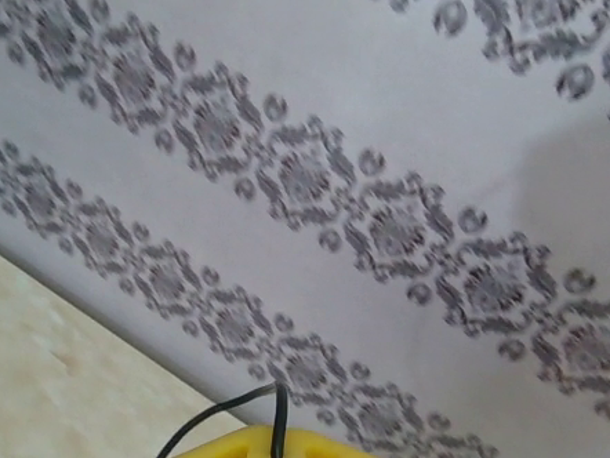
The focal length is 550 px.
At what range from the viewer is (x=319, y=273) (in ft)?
1.099

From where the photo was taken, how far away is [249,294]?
365 mm

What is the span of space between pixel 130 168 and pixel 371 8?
0.614 feet

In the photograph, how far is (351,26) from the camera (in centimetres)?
26.4

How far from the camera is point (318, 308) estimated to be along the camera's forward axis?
0.347 metres

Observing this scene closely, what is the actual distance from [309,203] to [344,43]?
0.090 metres

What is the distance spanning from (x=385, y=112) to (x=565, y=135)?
0.268 feet

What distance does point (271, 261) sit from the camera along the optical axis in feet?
1.131

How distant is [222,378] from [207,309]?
63 millimetres

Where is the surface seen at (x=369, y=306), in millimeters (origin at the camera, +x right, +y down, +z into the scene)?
(39, 47, 331)

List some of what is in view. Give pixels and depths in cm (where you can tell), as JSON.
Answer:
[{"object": "thin black cable", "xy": [214, 410]}, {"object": "patterned back wall", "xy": [421, 88], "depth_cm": 26.4}]

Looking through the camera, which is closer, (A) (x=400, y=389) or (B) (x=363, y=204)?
(B) (x=363, y=204)

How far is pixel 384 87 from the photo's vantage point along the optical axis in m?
0.270

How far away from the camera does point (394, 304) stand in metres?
0.324

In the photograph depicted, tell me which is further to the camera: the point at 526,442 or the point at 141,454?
the point at 141,454

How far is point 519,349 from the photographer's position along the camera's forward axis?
305 millimetres

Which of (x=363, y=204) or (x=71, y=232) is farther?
(x=71, y=232)

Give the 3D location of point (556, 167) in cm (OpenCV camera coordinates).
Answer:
(11.5, -2.8, 25.6)
